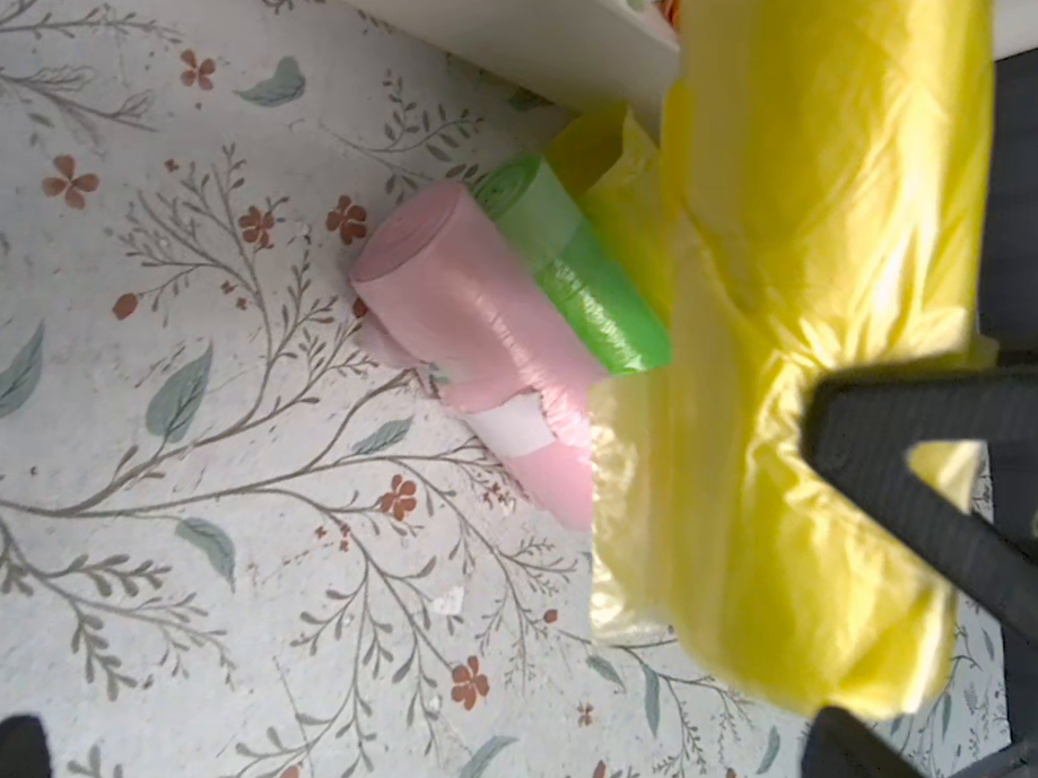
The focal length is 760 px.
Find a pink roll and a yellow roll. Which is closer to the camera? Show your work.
Pink roll: at (446, 289), depth ≈ 24.1 cm
Yellow roll: at (830, 111), depth ≈ 12.1 cm
Compare the depths: 12.1 < 24.1
Closer: yellow roll
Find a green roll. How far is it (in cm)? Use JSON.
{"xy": [522, 195], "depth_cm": 27.7}
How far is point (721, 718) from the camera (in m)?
0.380
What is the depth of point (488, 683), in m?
0.292
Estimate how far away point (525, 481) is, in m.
0.287
